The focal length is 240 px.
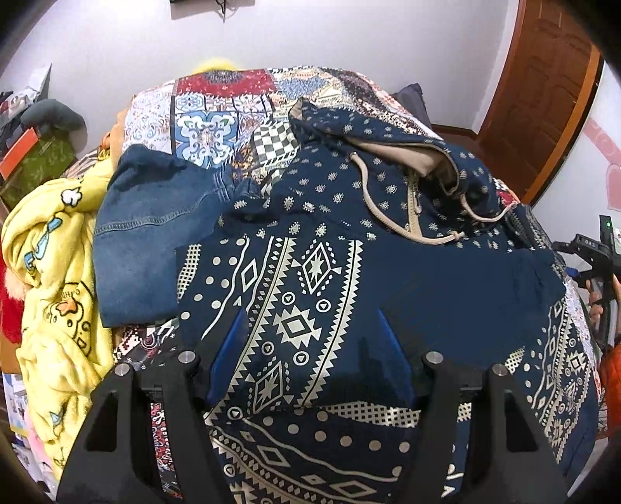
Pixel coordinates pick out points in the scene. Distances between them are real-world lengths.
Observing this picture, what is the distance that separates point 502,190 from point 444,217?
261 mm

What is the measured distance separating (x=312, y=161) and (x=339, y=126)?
55mm

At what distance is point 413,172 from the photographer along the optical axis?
23.3 centimetres

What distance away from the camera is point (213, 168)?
377mm

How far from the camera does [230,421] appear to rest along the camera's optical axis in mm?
143

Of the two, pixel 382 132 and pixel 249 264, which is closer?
pixel 249 264

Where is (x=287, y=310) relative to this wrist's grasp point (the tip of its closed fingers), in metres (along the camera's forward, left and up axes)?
(0.059, 0.020, -0.014)

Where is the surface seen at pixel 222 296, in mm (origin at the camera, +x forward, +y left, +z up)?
(188, 75, -39)

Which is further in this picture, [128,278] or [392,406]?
[128,278]

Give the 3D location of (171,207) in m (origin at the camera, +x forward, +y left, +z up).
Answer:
(0.308, 0.210, 0.065)

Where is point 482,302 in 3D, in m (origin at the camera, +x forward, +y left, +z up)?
(0.187, -0.169, -0.052)

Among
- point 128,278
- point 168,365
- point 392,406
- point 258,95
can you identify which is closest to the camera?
point 168,365

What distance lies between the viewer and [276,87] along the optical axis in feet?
1.543

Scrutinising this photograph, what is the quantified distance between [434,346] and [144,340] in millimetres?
290

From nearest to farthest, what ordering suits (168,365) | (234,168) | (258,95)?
(168,365) < (234,168) < (258,95)

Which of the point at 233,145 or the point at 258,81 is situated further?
the point at 258,81

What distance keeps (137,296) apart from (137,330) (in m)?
0.048

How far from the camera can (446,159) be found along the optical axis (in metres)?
0.189

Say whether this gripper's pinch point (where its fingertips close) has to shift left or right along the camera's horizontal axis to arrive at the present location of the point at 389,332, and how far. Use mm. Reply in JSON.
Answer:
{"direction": "right", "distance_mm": 32}

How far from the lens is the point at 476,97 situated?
1338mm

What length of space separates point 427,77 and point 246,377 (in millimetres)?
1880

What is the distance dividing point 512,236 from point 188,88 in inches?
26.15

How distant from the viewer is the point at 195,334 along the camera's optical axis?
0.168 meters

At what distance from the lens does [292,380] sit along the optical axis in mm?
156

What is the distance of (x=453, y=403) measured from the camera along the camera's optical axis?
4.9cm

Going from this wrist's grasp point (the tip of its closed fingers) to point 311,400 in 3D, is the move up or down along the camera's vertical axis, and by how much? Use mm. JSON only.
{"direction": "down", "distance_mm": 70}

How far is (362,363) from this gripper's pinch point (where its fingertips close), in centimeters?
6.4
